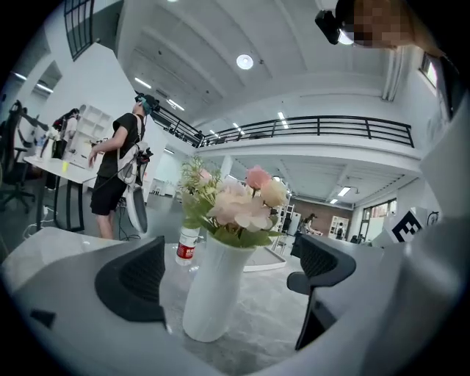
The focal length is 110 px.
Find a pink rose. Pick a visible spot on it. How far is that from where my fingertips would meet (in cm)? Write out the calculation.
Where the fingertips would meet: pixel (242, 235), depth ~ 11.0 cm
Pink rose: pixel (257, 176), depth ~ 14.1 cm
Forward = object depth - fingertip depth = 14.1 - 11.0 = 3.1 cm
Right of the fingertips ~ 2.0 cm
Down from the fingertips ~ -6.4 cm
Straight-line distance = sqrt(forward**2 + right**2 + down**2) = sqrt(3.1**2 + 2.0**2 + (-6.4)**2) = 7.4 cm
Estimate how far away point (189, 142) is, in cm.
530.7
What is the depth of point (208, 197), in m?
0.142
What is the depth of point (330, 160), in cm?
200.7
